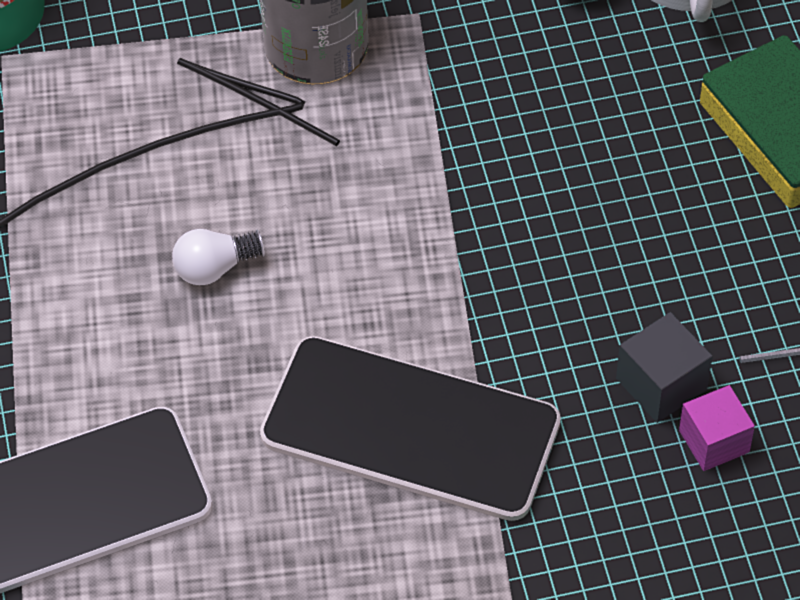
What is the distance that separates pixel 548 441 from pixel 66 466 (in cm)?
27.3

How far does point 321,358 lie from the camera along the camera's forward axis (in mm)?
1455

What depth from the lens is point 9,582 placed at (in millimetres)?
1380

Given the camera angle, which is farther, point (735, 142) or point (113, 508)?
point (735, 142)

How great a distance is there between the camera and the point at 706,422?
55.30 inches

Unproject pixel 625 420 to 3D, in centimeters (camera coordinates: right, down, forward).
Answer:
(12.9, 6.9, 144.0)

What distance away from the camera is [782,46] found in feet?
5.10

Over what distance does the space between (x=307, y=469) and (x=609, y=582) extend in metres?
0.18

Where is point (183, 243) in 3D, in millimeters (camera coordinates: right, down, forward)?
(-127, -33, 1474)

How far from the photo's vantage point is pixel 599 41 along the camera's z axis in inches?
62.74

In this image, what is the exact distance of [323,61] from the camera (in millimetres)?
1553

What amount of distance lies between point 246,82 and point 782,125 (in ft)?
1.09

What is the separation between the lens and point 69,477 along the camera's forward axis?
141.4 centimetres

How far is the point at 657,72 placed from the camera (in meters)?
1.58

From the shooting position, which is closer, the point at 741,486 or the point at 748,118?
the point at 741,486

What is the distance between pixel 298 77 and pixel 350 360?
211 millimetres

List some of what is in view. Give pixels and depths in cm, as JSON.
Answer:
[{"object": "phone", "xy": [411, 427], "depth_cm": 142.9}]
